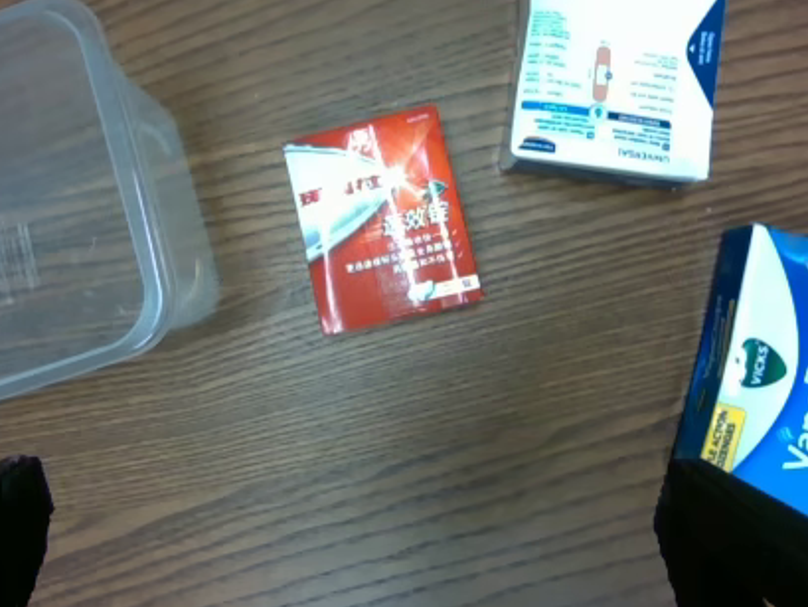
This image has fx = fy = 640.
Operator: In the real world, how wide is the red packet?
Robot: I'd estimate 67 mm.
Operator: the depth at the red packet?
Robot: 274 mm.
